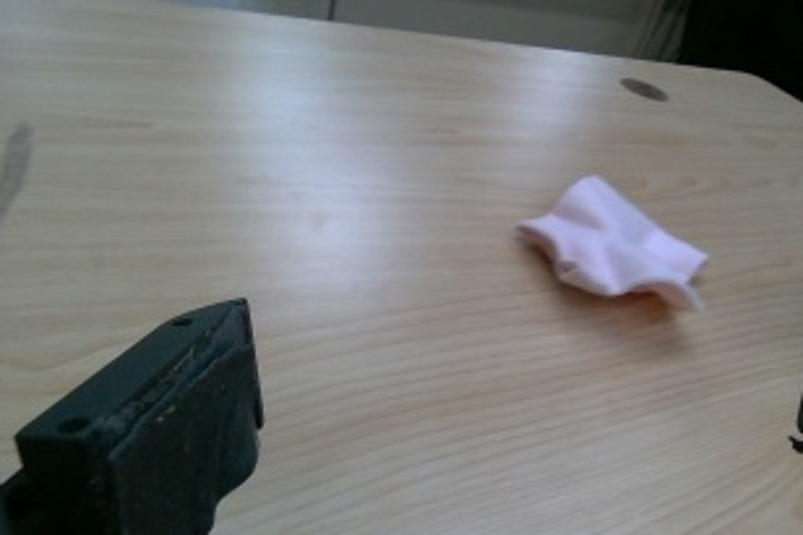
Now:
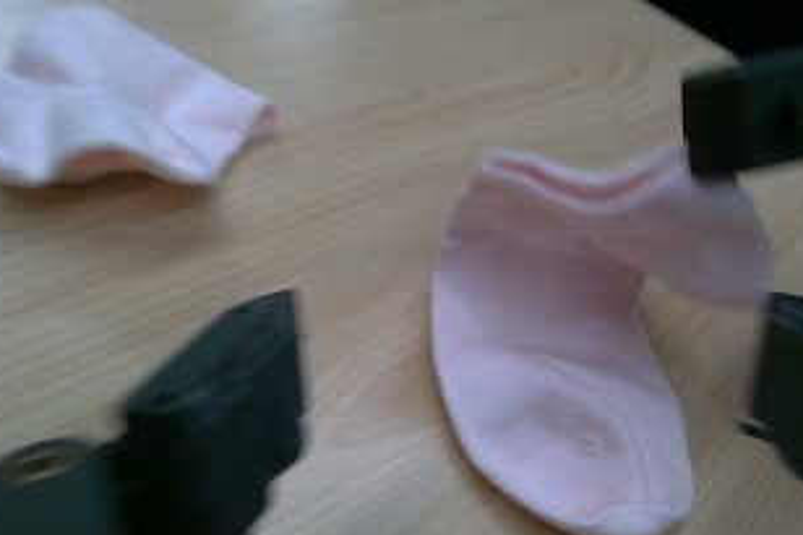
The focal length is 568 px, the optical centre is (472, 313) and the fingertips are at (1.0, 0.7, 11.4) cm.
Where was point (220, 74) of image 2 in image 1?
[664, 230]
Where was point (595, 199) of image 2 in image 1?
out of view
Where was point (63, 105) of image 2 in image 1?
[614, 247]
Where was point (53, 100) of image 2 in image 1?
[605, 242]
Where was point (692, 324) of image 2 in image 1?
out of view
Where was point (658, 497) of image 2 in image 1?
out of view
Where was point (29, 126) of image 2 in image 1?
[599, 258]
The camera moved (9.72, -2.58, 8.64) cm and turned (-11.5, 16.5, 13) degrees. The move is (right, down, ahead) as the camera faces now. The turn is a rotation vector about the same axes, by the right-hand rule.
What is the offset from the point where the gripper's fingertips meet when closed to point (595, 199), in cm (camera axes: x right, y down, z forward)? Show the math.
Match in image 1: out of view, so can't triangulate
Depth ~ 14.9 cm
Right of the camera = (x - centre x) * depth / focal length = (595 - 472) * 14.9 / 568 = 3.2 cm
Down from the camera = (y - centre y) * depth / focal length = (199 - 313) * 14.9 / 568 = -3.0 cm
Offset = (right, down, depth) - fingertips = (3.2, -3.0, 14.9) - (1.0, 0.7, 11.4) = (2.2, -3.7, 3.5) cm
Is that point where the fingertips would close? no
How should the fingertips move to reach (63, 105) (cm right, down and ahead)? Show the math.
Match in image 1: (614, 247)
Lens distortion: small
Without the rotation = (614, 247) rotated by (11.5, -16.5, -13) degrees = (419, 118)
Shift in x = 419 - 63 = 356 px
Pixels from centre = 419 - 472 = -53 px
Depth = (focal length * move right - pixels from centre * move ahead) / shift = (568 * 9.72 - (-53) * 8.64) / 356 = (5520.96 - (-457.92)) / 356 = 5978.88 / 356 = 16.8 cm
Right of the camera = (x - centre x) * depth / focal length = (63 - 472) * 16.8 / 568 = -12.1 cm
Down from the camera = (y - centre y) * depth / focal length = (105 - 313) * 16.8 / 568 = -6.2 cm
Offset = (right, down, depth) - fingertips = (-12.1, -6.2, 16.8) - (1.0, 0.7, 11.4) = (-13.1, -6.9, 5.4) cm
Is that point where the fingertips would close? no
